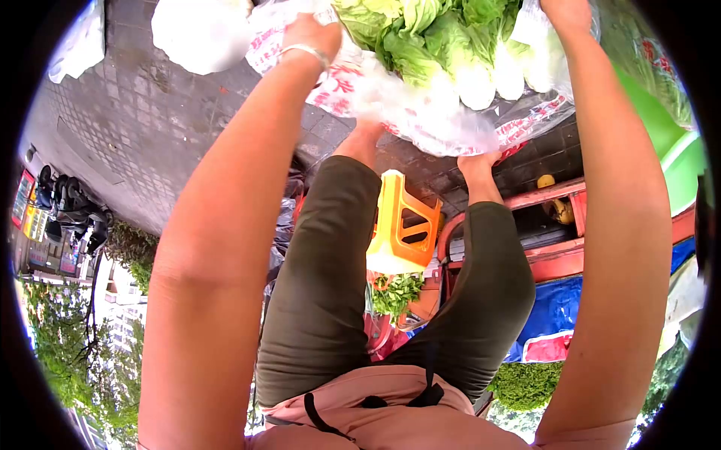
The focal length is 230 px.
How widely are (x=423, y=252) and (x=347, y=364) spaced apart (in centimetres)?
54.7

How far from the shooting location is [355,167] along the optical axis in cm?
38.8

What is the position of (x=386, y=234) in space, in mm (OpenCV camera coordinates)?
(76, 21, 725)

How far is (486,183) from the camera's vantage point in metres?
0.491

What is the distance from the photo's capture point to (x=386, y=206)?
747mm

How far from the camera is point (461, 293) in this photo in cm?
36.2

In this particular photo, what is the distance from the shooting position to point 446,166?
70.6 centimetres

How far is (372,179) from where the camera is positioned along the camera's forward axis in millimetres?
400

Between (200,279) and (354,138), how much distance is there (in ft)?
1.248

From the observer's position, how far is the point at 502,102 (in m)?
0.395

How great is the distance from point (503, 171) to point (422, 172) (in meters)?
0.286

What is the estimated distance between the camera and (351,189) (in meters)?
0.365

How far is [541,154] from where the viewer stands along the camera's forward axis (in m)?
0.528

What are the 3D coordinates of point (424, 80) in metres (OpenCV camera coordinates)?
(0.124, -0.292, 0.377)

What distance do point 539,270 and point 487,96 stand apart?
1.521 feet

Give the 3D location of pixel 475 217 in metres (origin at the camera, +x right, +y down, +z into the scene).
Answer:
(0.230, -0.020, 0.430)

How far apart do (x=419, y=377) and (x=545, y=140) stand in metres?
0.698

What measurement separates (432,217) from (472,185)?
327mm
